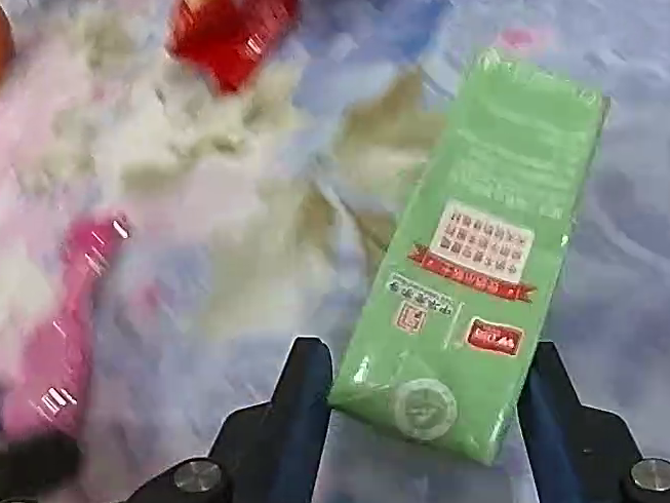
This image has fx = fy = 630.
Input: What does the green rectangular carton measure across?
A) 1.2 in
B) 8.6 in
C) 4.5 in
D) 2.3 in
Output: A
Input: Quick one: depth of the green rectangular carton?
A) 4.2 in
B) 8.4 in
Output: A
